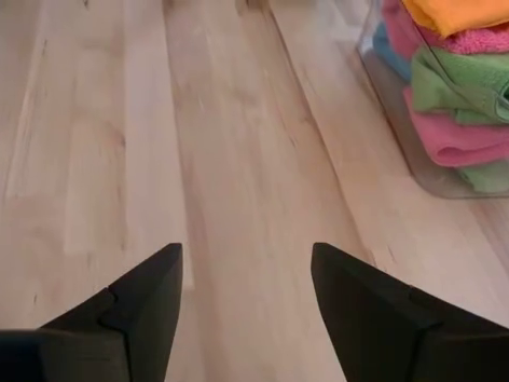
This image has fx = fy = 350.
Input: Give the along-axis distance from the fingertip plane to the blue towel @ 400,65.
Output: 30.1 cm
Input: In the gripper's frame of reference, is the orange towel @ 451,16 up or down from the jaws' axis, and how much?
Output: up: 9.5 cm
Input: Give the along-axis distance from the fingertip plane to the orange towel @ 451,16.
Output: 22.2 cm
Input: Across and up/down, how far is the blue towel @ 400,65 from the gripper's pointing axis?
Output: right: 18.1 cm; up: 5.7 cm
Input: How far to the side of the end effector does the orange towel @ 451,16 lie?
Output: right: 17.8 cm
